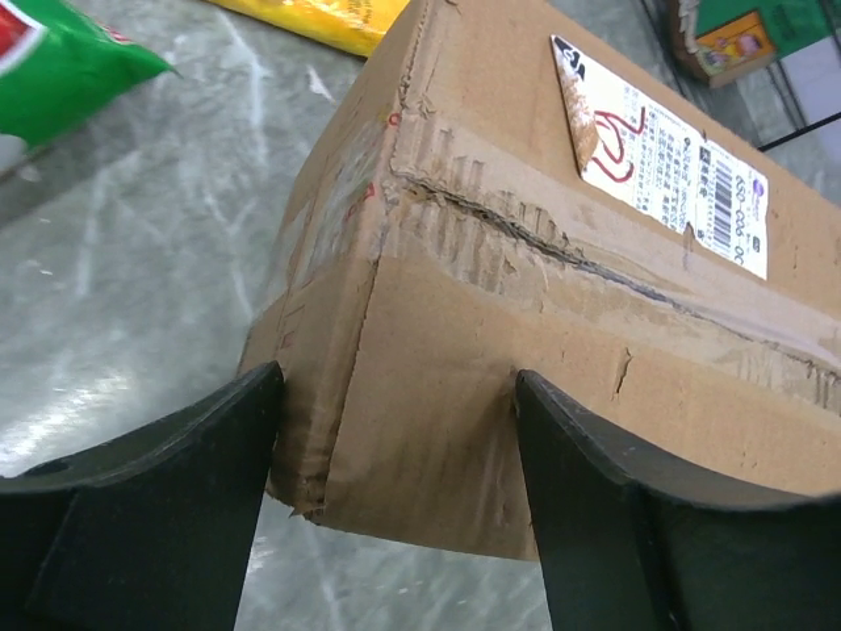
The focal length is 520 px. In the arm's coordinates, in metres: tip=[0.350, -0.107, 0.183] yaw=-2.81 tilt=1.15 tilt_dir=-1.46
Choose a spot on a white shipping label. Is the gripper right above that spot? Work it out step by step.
White shipping label: pixel (644, 157)
Where the gripper would land: (398, 379)
Gap right in the picture ≈ 0.090 m
Gap up in the picture ≈ 0.086 m
Picture right, in the arm's axes = (cos(yaw), sin(yaw)) = (cos(-2.81), sin(-2.81)) = (-0.946, -0.326)
Picture up, in the arm's axes = (-sin(yaw), cos(yaw)) = (0.326, -0.946)
Move = gap right · picture right + gap up · picture up = 0.090 · (-0.946, -0.326) + 0.086 · (0.326, -0.946) = (-0.057, -0.111) m
Goal = tip + move = (0.350, -0.107) + (-0.057, -0.111) = (0.293, -0.218) m
Distance to move = √((-0.057)² + (-0.111)²) = 0.125 m
Lined up (within 0.02 m)? 0.125 ≥ 0.02, so no
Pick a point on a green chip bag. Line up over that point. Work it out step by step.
Green chip bag: pixel (66, 65)
Where the gripper would land: (398, 379)
Gap right in the picture ≈ -0.112 m
Gap up in the picture ≈ 0.129 m
Picture right, in the arm's axes = (cos(yaw), sin(yaw)) = (cos(-2.81), sin(-2.81)) = (-0.946, -0.326)
Picture up, in the arm's axes = (-sin(yaw), cos(yaw)) = (0.326, -0.946)
Move = gap right · picture right + gap up · picture up = -0.112 · (-0.946, -0.326) + 0.129 · (0.326, -0.946) = (0.148, -0.086) m
Goal = tip + move = (0.350, -0.107) + (0.148, -0.086) = (0.498, -0.193) m
Distance to move = √(0.148² + (-0.086)²) = 0.171 m
Lined up already (within 0.02 m)? 0.171 ≥ 0.02, so no
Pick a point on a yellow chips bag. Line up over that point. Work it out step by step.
Yellow chips bag: pixel (346, 25)
Where the gripper would land: (398, 379)
Gap right in the picture ≈ 0.017 m, after correcting for the viewing angle (in raw pixels, the point is left of the landing spot)
Gap up in the picture ≈ 0.243 m
Picture right, in the arm's axes = (cos(yaw), sin(yaw)) = (cos(-2.81), sin(-2.81)) = (-0.946, -0.326)
Picture up, in the arm's axes = (-sin(yaw), cos(yaw)) = (0.326, -0.946)
Move = gap right · picture right + gap up · picture up = 0.017 · (-0.946, -0.326) + 0.243 · (0.326, -0.946) = (0.063, -0.235) m
Goal = tip + move = (0.350, -0.107) + (0.063, -0.235) = (0.413, -0.342) m
Distance to move = √(0.063² + (-0.235)²) = 0.243 m
Lined up already (within 0.02 m)? 0.243 ≥ 0.02, so no
